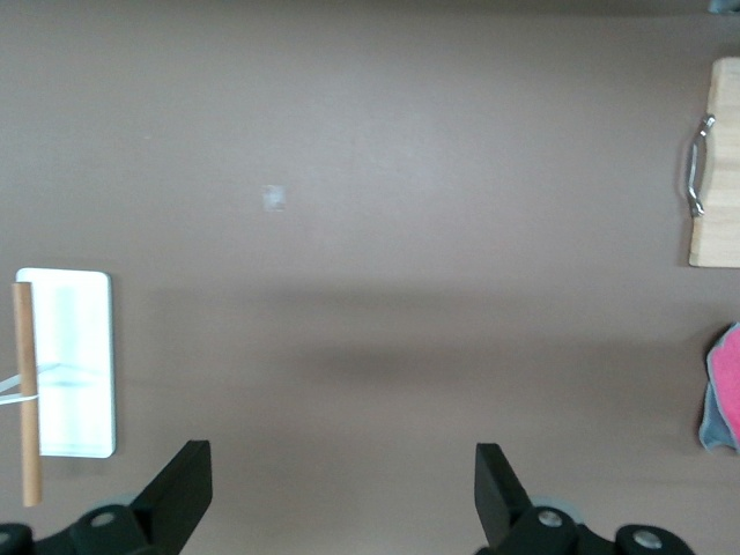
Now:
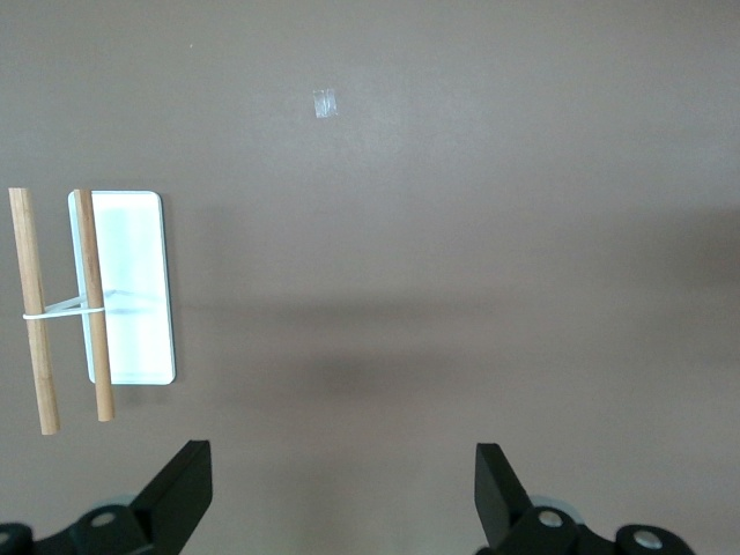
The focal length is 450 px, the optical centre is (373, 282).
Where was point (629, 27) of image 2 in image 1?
[567, 141]
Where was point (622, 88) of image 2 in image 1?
[560, 197]
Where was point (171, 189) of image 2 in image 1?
[120, 269]
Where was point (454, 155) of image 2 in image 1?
[397, 251]
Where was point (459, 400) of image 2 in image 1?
[394, 484]
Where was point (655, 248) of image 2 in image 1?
[588, 347]
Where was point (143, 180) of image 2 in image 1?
[91, 261]
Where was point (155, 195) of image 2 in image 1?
[104, 275]
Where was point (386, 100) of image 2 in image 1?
[332, 196]
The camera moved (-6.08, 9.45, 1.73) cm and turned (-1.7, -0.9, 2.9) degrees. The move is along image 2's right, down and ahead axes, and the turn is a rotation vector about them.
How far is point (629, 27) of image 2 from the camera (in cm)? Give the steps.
Match in image 1: (567, 141)
Lens distortion: small
Corrected for the turn = (567, 141) rotated by (1.7, 0.9, -2.9) degrees = (570, 115)
Shift in y = 115 - 27 = 88 px
Pixels from centre = 115 - 282 = -167 px
Depth = (focal length × move down - pixels from centre × move ahead) / shift = (450 × 9.45 - (-167) × 1.73) / 88 = (4252.5 - (-288.91)) / 88 = 4541.41 / 88 = 51.6 cm
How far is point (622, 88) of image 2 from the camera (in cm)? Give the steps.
Match in image 1: (560, 197)
Lens distortion: small
Corrected for the turn = (560, 197) rotated by (1.7, 0.9, -2.9) degrees = (565, 173)
Shift in y = 173 - 88 = 85 px
Pixels from centre = 173 - 282 = -109 px
Depth = (focal length × move down - pixels from centre × move ahead) / shift = (450 × 9.45 - (-109) × 1.73) / 85 = (4252.5 - (-188.57)) / 85 = 4441.07 / 85 = 52.2 cm
